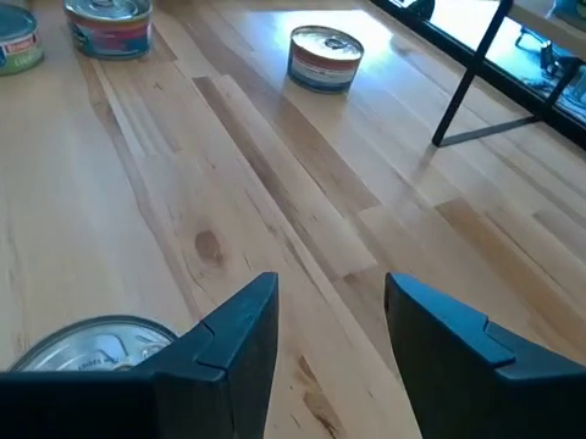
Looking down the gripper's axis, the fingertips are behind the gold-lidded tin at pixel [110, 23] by 33.7 cm.
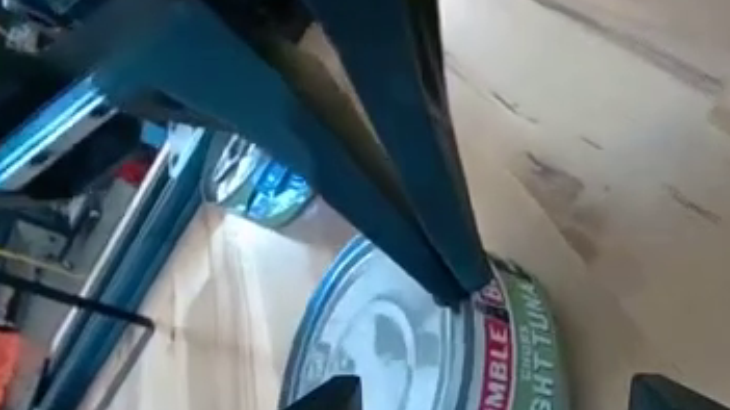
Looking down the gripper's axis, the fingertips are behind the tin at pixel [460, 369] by 2.7 cm.
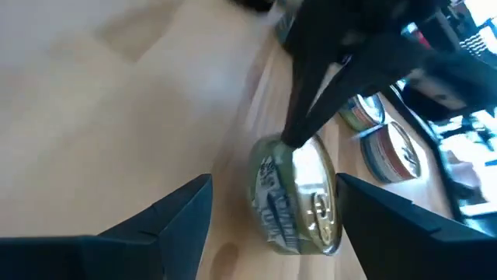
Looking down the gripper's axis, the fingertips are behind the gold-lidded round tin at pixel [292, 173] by 2.4 cm.
